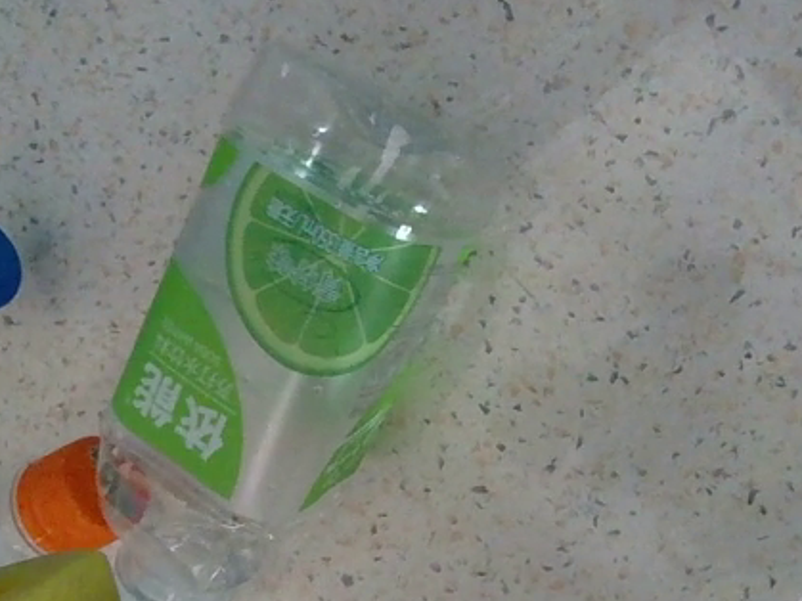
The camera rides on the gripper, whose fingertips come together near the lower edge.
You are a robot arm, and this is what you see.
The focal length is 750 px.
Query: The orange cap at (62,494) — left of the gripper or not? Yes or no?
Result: yes
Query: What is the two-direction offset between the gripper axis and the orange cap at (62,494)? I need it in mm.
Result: Move 110 millimeters left and 58 millimeters down.
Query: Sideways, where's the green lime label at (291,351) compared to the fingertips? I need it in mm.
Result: Estimate: 40 millimeters left.
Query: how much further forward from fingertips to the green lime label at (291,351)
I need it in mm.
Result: 69 millimeters.
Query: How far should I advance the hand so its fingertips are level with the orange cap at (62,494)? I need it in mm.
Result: 85 millimeters along the approach axis.
